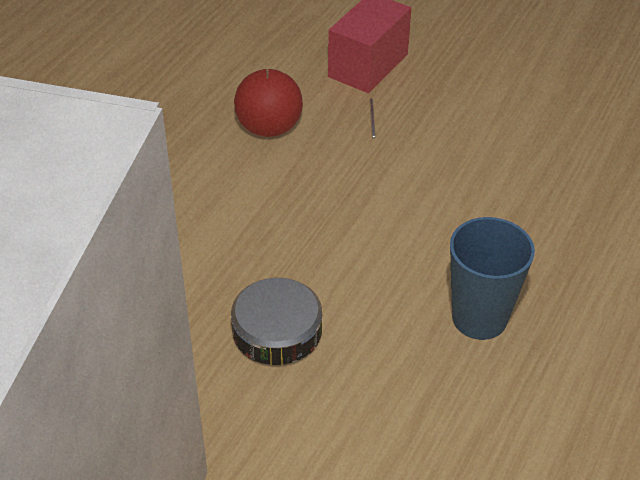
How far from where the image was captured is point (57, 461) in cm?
58.0

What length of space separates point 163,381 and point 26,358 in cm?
24.0

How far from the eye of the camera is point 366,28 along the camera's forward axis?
126.3 cm

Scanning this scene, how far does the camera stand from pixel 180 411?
808 mm

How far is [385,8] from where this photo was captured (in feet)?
4.24

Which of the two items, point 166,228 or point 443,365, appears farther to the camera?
point 443,365

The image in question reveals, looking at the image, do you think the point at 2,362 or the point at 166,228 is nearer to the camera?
the point at 2,362

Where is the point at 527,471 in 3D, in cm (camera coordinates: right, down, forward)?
(17.8, 19.8, 93.5)

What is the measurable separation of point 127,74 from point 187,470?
1.975ft

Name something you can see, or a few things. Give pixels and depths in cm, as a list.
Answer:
- can (276,321): 100.2 cm
- cup (493,256): 103.0 cm

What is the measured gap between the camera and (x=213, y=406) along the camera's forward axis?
0.98 meters

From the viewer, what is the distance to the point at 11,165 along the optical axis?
0.61 meters

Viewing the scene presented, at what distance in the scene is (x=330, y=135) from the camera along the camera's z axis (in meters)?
1.24

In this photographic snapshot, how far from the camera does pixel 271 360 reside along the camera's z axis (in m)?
1.00

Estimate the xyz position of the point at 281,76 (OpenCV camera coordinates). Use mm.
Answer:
(-42, -180, 1199)

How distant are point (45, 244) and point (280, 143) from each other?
2.218 feet

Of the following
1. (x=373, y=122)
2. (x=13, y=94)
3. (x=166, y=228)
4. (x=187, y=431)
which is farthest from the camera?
(x=373, y=122)

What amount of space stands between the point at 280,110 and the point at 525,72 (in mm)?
326
